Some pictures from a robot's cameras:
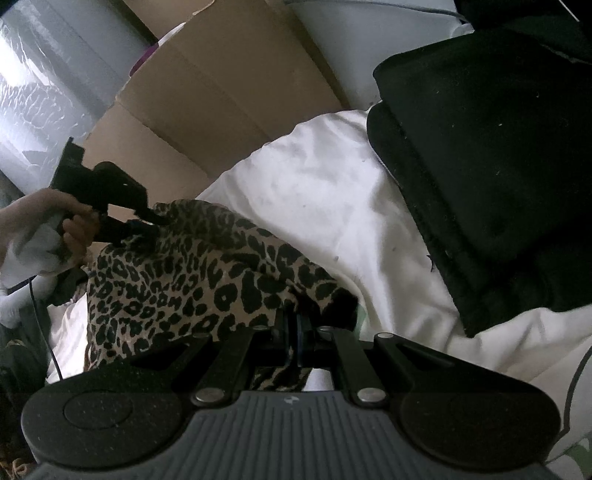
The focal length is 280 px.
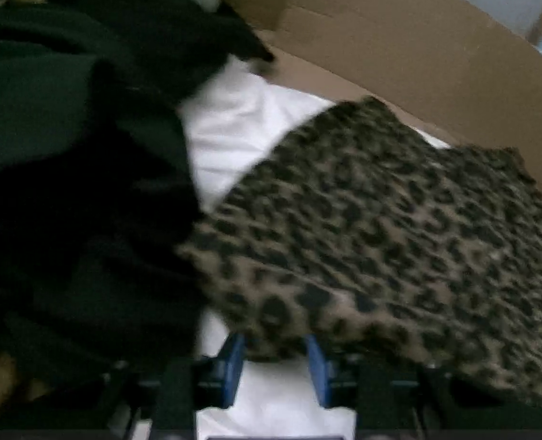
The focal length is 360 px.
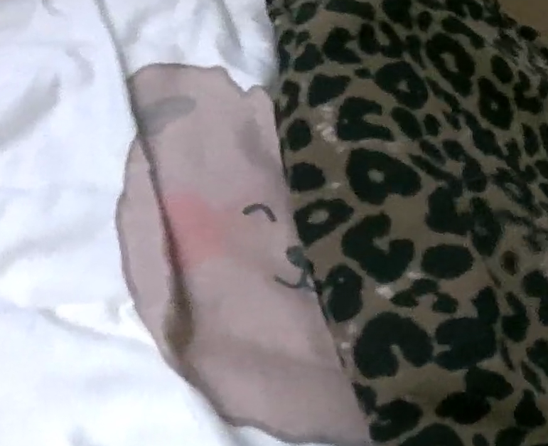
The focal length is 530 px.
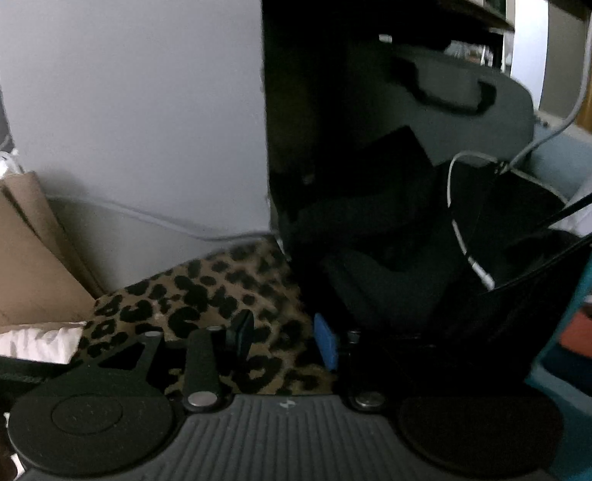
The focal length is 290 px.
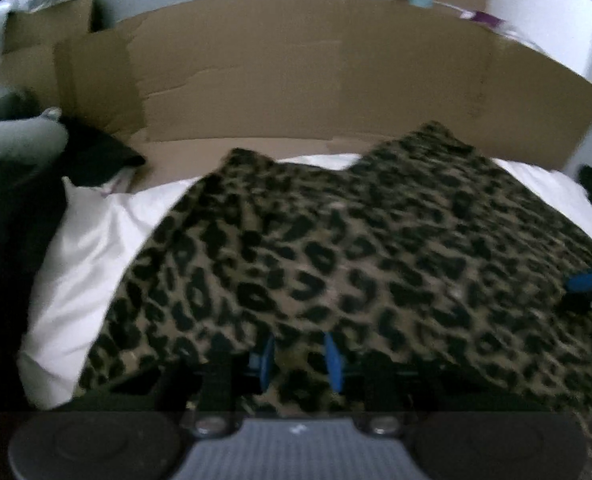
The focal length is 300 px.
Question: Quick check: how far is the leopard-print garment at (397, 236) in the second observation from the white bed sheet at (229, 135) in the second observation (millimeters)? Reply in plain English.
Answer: Around 179 mm, point to point.

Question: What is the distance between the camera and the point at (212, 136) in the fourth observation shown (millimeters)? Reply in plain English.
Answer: That's 196 mm.

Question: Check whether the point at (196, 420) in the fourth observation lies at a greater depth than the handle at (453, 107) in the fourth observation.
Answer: No

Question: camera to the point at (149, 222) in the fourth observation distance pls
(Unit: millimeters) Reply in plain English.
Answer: It's 223 mm away.

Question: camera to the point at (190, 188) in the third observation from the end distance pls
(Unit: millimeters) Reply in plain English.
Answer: The camera is 256 mm from the point at (190, 188) in the third observation from the end.

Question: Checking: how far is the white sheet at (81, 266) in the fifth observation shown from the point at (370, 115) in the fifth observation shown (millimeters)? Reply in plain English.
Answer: roughly 382 mm

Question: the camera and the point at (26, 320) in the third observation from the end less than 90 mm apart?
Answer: No

